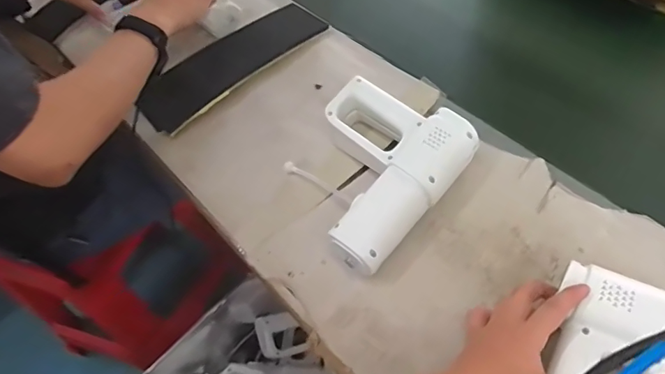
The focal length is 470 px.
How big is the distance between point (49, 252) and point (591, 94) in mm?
958

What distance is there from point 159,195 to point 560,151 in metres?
0.732

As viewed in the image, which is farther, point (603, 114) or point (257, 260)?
point (603, 114)

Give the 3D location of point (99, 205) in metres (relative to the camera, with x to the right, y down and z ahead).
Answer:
(-0.383, 0.030, 0.815)

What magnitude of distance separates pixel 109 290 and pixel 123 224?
0.222m

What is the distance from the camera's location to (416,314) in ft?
1.583

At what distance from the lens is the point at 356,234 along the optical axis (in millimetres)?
492

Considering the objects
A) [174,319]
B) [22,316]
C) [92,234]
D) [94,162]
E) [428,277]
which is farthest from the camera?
[22,316]

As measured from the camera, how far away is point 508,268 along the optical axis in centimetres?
49.6

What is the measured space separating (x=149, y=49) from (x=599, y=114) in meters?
0.726

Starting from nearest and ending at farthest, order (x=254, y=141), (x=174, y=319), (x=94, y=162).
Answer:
(x=254, y=141) < (x=94, y=162) < (x=174, y=319)

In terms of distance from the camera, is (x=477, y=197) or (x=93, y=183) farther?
(x=93, y=183)

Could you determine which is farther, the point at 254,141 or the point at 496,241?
the point at 254,141

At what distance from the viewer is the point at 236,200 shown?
64.9 cm

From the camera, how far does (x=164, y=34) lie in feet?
2.209

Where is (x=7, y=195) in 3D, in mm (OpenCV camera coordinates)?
(-471, 11, 730)

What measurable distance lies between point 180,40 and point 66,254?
0.408 m

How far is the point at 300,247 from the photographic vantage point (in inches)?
21.61

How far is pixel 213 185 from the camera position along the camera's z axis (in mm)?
659

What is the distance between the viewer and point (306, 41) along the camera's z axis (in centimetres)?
74.3

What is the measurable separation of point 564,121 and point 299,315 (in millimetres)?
602

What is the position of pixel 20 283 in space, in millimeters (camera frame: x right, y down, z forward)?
(-602, 187, 975)

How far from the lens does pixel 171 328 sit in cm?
119.6
